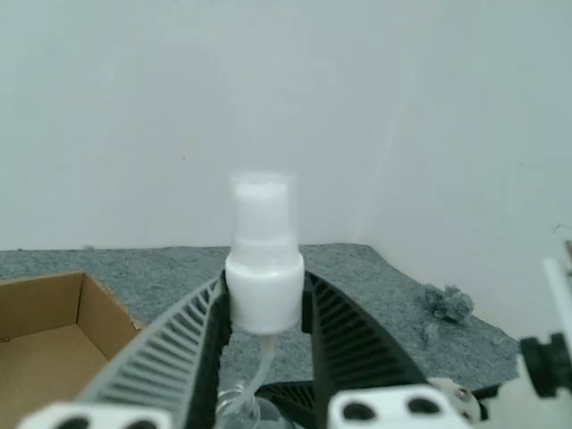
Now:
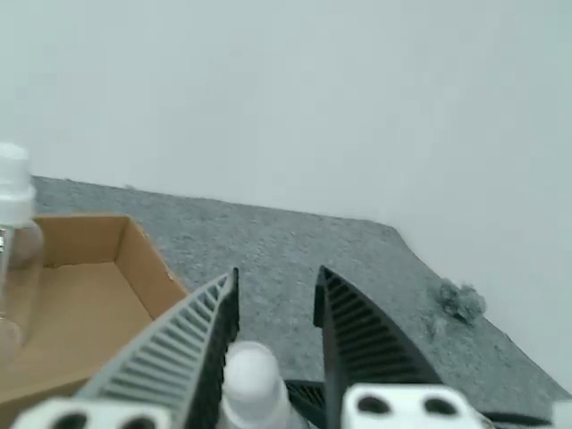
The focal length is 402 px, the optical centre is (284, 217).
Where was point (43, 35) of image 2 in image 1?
out of view
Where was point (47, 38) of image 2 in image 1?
out of view
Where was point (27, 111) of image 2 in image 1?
out of view
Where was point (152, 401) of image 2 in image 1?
on the gripper
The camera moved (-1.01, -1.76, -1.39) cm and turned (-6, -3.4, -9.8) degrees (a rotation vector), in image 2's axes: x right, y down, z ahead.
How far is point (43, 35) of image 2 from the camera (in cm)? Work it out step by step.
Same point in image 1: out of view, so can't triangulate
Depth by eye ≈ 42.8 cm
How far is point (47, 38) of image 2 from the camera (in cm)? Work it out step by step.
Same point in image 1: out of view, so can't triangulate
Depth by eye ≈ 43.1 cm
